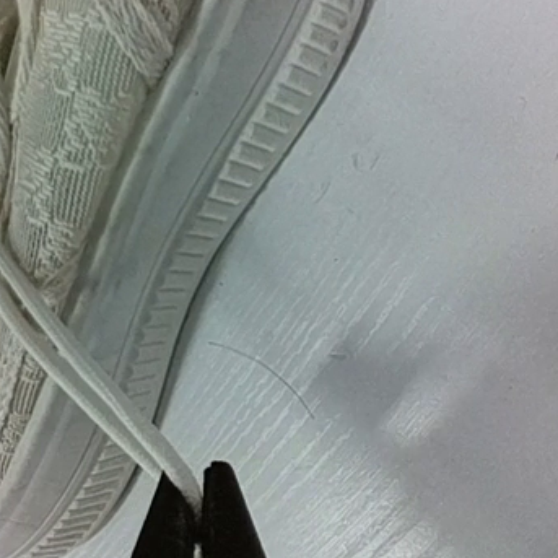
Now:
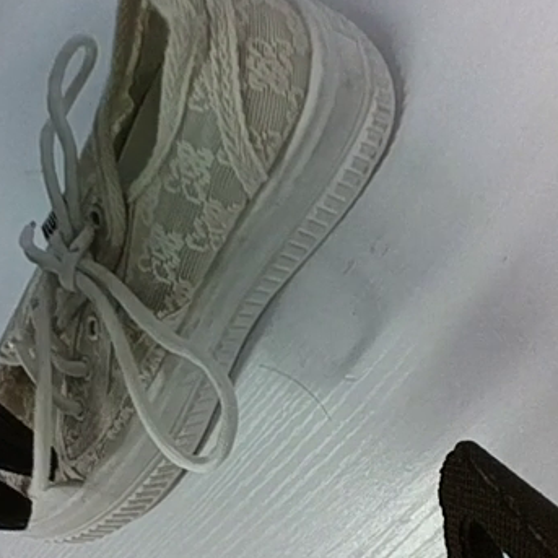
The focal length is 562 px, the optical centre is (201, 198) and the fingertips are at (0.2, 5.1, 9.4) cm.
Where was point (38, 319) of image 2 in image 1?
out of view
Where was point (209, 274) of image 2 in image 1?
[103, 208]
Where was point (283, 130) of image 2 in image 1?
out of view
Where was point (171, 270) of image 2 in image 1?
[42, 205]
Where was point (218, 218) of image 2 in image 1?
[99, 117]
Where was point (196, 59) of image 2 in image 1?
out of view
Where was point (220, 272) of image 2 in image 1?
[121, 205]
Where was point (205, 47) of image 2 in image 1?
out of view
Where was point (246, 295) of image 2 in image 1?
[176, 240]
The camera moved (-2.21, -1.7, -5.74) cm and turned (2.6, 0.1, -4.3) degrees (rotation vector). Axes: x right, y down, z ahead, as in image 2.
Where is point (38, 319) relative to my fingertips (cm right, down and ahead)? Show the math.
Same point in image 1: out of view, so can't triangulate
Estimated depth ~ 20.1 cm
Right of the camera ~ -6.1 cm
Down from the camera ~ 4.5 cm
Offset = (right, down, depth) - fingertips = (-6.1, 4.5, 20.1) - (0.2, 5.1, 9.4) = (-6.3, -0.6, 10.7) cm
Between the fingers? no
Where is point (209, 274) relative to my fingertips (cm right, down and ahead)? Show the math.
Same point in image 1: (103, 208)
Lens distortion: small
Without the rotation = (103, 208) rotated by (-2.6, -0.1, 4.3) degrees = (100, 226)
Shift in x = 100 - 209 = -109 px
Pixels from centre = 100 - 201 = -101 px
Depth = (focal length * move right - pixels from centre * move ahead) / shift = (562 * (-2.21) - (-101) * (-5.74)) / (-109) = (-1242.02 - 579.74) / (-109) = -1821.76 / (-109) = 16.7 cm
Right of the camera = (x - centre x) * depth / focal length = (209 - 201) * 16.7 / 562 = 0.2 cm
Down from the camera = (y - centre y) * depth / focal length = (274 - 198) * 16.7 / 562 = 2.3 cm
Offset = (right, down, depth) - fingertips = (0.2, 2.3, 16.7) - (0.2, 5.1, 9.4) = (0.0, -2.8, 7.3) cm
Between the fingers? no
